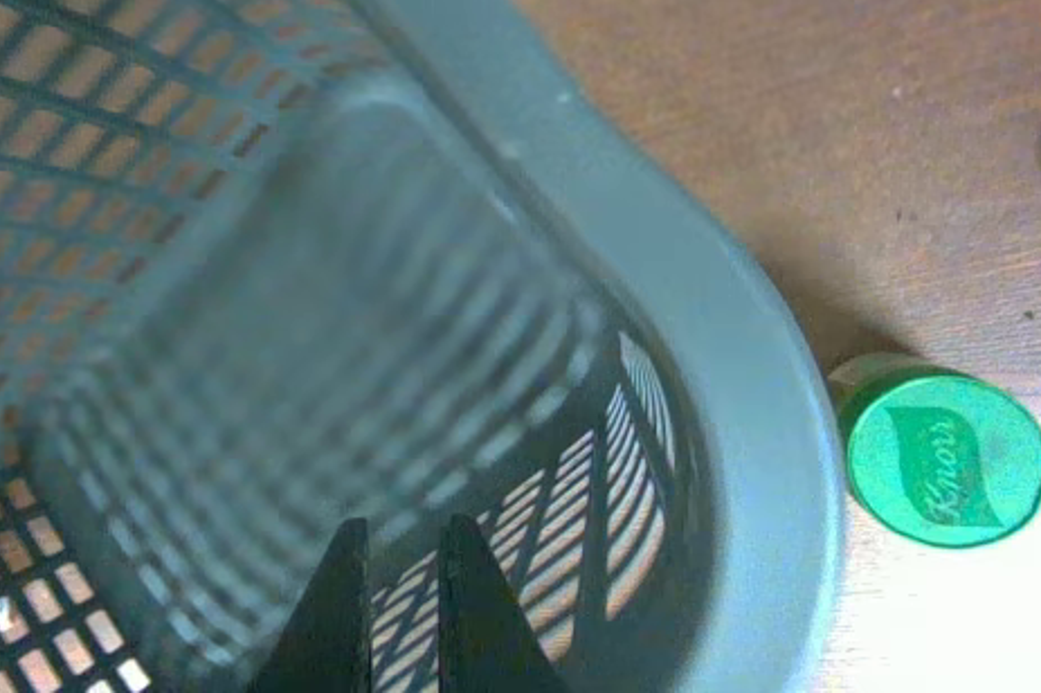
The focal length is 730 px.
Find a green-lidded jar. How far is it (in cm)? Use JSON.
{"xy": [949, 460], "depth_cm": 26.9}
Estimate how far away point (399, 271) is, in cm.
40.3
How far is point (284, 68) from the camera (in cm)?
38.0
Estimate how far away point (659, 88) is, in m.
0.380
